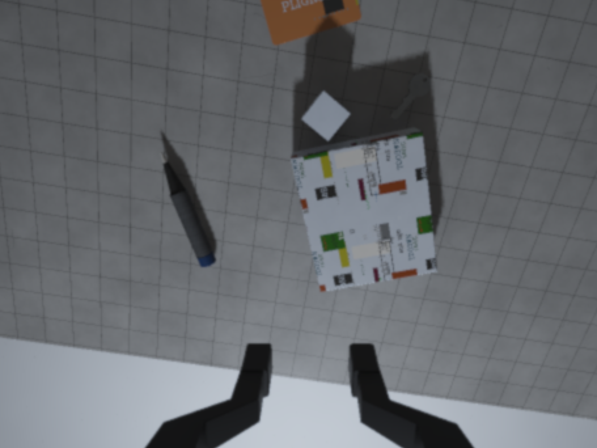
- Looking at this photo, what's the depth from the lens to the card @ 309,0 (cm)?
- about 35.7 cm
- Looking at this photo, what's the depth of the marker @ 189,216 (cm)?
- about 42.0 cm
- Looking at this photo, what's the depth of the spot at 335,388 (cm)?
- about 152.7 cm
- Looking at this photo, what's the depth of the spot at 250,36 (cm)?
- about 37.1 cm
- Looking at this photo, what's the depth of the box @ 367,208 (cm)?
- about 39.2 cm
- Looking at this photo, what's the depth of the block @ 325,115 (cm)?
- about 36.3 cm
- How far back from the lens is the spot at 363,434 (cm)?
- about 160.7 cm
